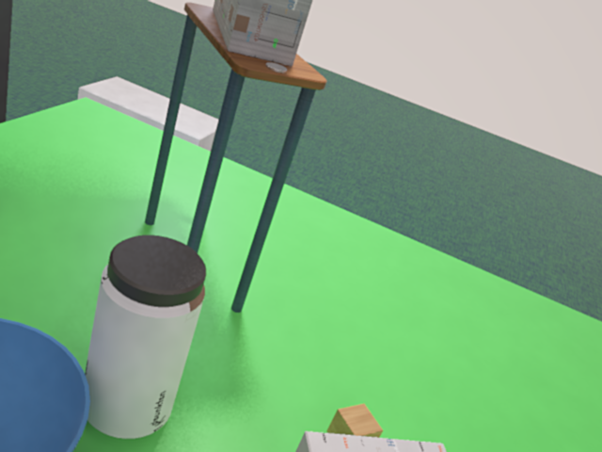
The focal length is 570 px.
Query: Farther one, the cube near (355, 422) or the point at (183, 40)?
Result: the point at (183, 40)
Query: Give me the range from the camera to the point at (125, 409). I need it in centimetres.
Result: ~42.5 centimeters
Query: Report the point-to-point distance between the point at (455, 325) and the cube near (355, 422). I need it in centimetres.
Result: ~28.8 centimeters
Query: Find the difference in distance from the camera, the point at (106, 167) versus the point at (44, 194). I need it in centimetres.
Result: ~10.8 centimeters
Query: Need depth of the point at (187, 190) from the camera. I need it in centimetres.
Result: ~82.6 centimeters
